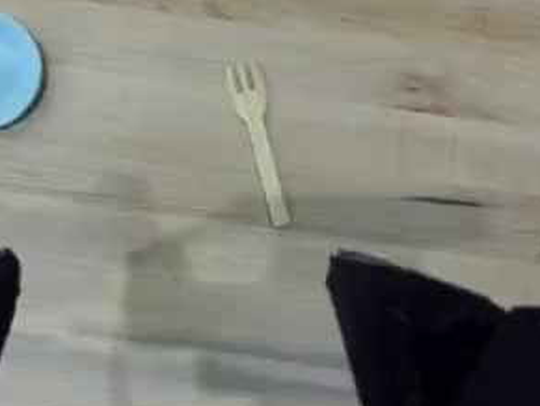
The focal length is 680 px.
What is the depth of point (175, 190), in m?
0.467
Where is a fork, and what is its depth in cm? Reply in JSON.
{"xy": [259, 136], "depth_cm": 46.4}
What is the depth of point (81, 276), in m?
0.466
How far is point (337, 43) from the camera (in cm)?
47.0
